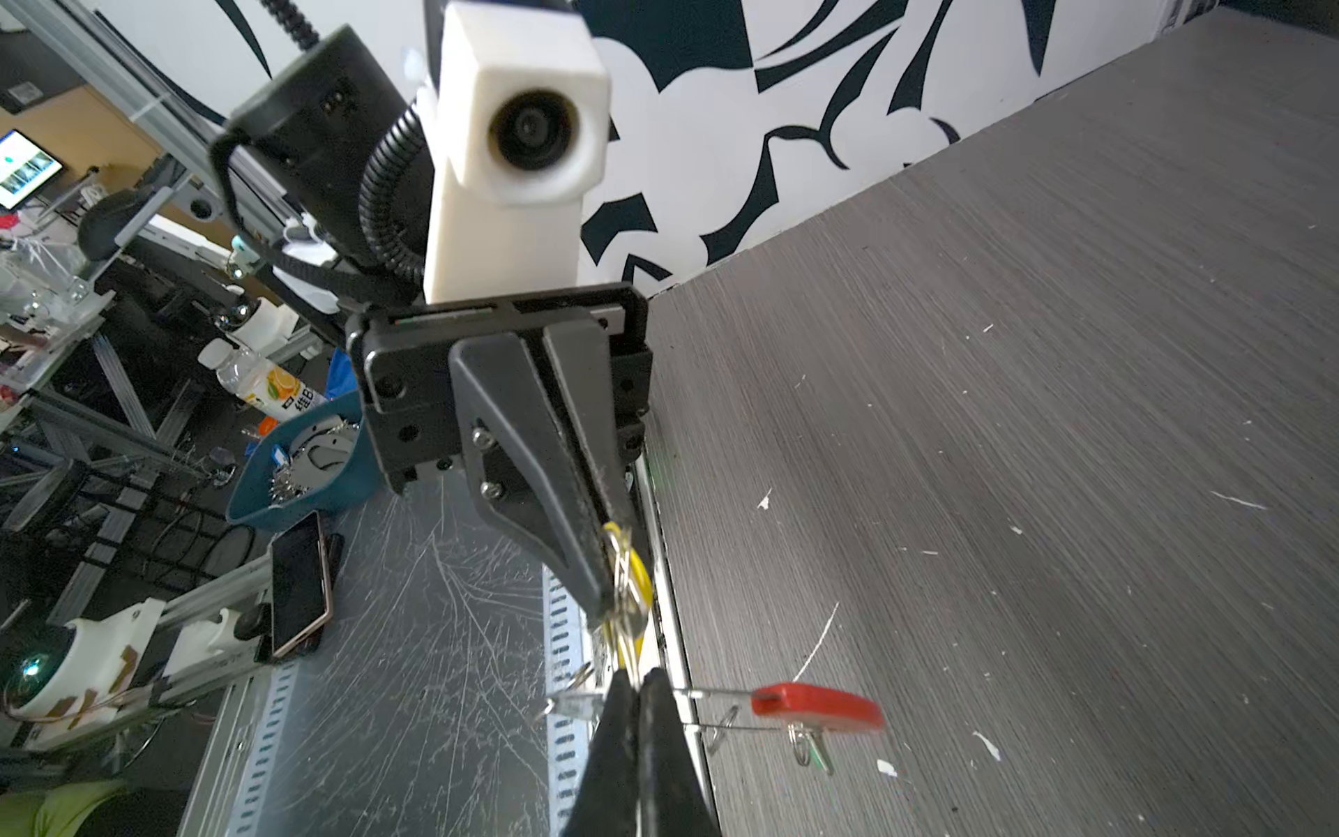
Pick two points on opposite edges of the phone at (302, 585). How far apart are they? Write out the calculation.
Real size: about 16.3 cm
Opposite edges: (302, 519), (302, 642)
Apparent size = 642 - 519 = 123 px
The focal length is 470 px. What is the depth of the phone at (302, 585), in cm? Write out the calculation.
Depth = focal length * real size / apparent size = 470 * 16.3 / 123 = 62.3 cm
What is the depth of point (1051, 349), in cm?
38.6
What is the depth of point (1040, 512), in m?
0.333
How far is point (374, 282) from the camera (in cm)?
20.0
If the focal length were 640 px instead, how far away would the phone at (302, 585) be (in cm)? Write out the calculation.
Depth = focal length * real size / apparent size = 640 * 16.3 / 123 = 84.8 cm
